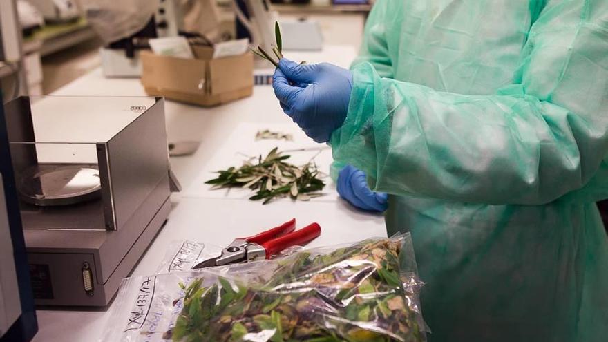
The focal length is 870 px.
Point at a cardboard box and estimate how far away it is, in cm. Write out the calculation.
Pixel: (199, 77)
Edge pixels: (142, 75), (253, 78)
Apparent span = sqrt((253 - 142)^2 + (78 - 75)^2) = 111 px
Real span ≈ 27.5 cm
Distance = focal length * real span / apparent span = 870 * 27.5 / 111 = 215.5 cm
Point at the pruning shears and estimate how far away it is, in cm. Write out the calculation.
Pixel: (262, 244)
Edge pixels: (193, 267), (319, 226)
Apparent span = sqrt((319 - 193)^2 + (267 - 226)^2) = 133 px
Real span ≈ 20.0 cm
Distance = focal length * real span / apparent span = 870 * 20.0 / 133 = 130.8 cm
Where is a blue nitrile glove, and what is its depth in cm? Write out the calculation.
Pixel: (314, 96)
Edge pixels: (279, 61), (341, 124)
Apparent span = sqrt((341 - 279)^2 + (124 - 61)^2) = 88 px
Real span ≈ 12.2 cm
Distance = focal length * real span / apparent span = 870 * 12.2 / 88 = 120.6 cm
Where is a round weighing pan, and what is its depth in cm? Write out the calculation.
Pixel: (59, 184)
Edge pixels: (18, 187), (100, 182)
Apparent span = sqrt((100 - 18)^2 + (187 - 182)^2) = 82 px
Real span ≈ 12.5 cm
Distance = focal length * real span / apparent span = 870 * 12.5 / 82 = 132.6 cm
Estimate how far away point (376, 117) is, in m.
1.199
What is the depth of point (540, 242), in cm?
140.8
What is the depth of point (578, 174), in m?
1.228
